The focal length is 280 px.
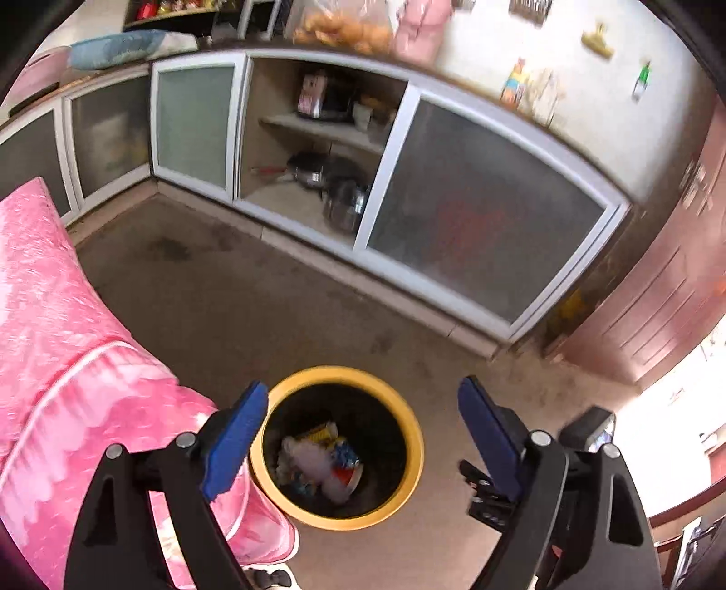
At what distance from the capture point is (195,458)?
63 mm

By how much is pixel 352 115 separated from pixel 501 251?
768 mm

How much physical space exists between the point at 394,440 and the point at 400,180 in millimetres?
618

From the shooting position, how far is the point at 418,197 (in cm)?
69.4

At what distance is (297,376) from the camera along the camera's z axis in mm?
444

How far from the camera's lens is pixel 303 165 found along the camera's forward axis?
3.563 ft

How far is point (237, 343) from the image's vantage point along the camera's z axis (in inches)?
29.07

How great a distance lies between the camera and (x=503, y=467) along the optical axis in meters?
0.069

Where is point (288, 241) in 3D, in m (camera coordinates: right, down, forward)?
(-0.274, -0.249, 0.982)

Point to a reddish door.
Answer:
[657, 309]

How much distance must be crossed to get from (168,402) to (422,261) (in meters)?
0.775

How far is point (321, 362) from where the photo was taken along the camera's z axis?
0.777 meters

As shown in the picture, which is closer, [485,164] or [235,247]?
[485,164]

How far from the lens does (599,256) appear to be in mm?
524

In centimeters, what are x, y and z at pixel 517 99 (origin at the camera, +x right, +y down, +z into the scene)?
(55.4, -74.8, 66.8)

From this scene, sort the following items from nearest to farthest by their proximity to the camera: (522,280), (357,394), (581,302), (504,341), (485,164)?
(357,394), (485,164), (522,280), (504,341), (581,302)

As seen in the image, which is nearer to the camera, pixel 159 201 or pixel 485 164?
pixel 485 164

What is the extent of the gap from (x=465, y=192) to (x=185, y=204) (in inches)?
47.74

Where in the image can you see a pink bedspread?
(68, 363)
